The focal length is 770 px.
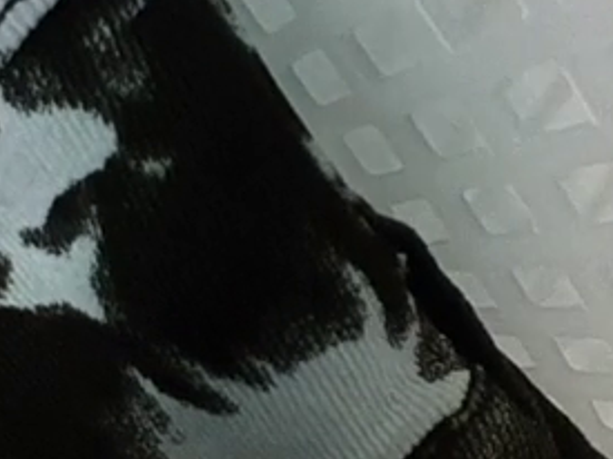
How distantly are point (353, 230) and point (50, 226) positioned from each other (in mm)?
34

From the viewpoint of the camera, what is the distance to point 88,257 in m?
0.082

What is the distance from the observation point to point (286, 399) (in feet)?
0.283

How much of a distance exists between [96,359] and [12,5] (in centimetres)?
4.0

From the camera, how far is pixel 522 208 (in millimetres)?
127

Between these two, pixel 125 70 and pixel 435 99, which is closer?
pixel 125 70

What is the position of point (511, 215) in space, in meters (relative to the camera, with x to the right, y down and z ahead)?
(0.035, -0.002, 0.128)

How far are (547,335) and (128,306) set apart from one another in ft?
0.271

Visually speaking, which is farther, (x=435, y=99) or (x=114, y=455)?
(x=435, y=99)

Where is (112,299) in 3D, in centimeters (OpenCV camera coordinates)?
(-2.1, 0.8, 8.3)

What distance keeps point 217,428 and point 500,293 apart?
6.5cm

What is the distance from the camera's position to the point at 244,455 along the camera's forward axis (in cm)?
8.6

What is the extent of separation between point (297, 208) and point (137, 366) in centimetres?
2.6

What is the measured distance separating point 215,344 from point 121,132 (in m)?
0.026

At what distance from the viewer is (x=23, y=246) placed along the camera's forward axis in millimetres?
80

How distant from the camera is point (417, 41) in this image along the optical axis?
0.119 m

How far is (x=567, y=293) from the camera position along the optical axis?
132mm

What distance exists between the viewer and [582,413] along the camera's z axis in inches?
5.51

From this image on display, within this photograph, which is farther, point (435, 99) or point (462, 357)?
point (435, 99)

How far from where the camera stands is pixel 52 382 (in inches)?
3.21

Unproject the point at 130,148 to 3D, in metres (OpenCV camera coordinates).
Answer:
(-0.019, -0.009, 0.083)
